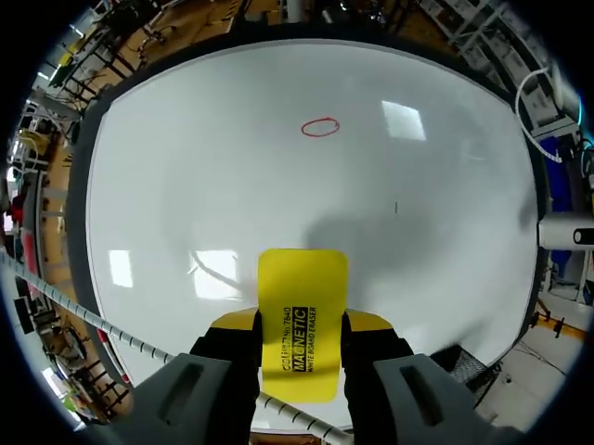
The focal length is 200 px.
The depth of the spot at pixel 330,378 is 3.3 inches.
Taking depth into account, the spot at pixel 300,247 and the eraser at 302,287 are 3.3 inches apart.
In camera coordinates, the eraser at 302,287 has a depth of 3.7 inches.
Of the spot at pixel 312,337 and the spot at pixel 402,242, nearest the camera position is the spot at pixel 312,337.
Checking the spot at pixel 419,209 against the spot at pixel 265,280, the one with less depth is the spot at pixel 265,280.
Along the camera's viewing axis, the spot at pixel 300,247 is 6.9 inches out.
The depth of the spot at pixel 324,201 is 6.9 inches.
